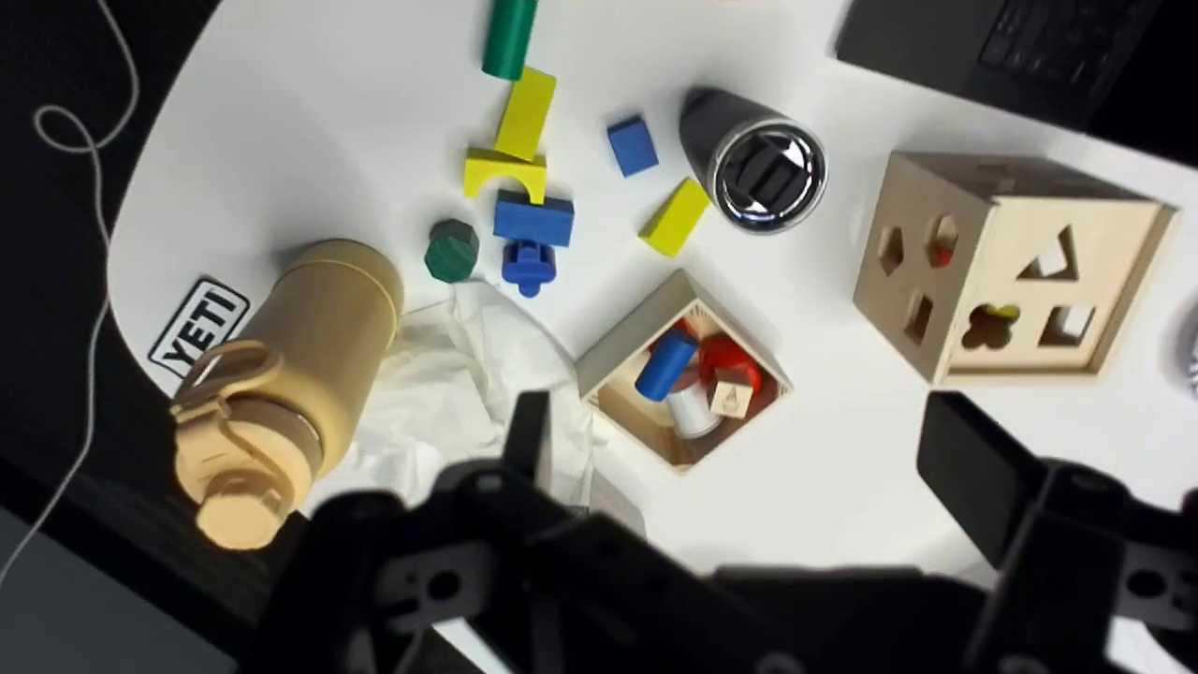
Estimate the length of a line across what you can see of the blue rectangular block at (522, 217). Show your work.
Actual span ≈ 6.0 cm
Opposite edges: (495, 213), (572, 225)
Span in pixels = √((572 - 495)² + (225 - 213)²) = 78 px
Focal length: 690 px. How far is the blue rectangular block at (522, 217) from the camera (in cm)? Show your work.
Depth = focal length × actual span / span in pixels = 690 × 6.0 / 78 = 53.1 cm
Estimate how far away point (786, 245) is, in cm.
59.3
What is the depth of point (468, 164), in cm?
49.9
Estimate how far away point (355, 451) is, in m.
0.637
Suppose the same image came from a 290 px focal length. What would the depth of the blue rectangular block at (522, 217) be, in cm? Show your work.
Depth = focal length × actual span / span in pixels = 290 × 6.0 / 78 = 22.3 cm
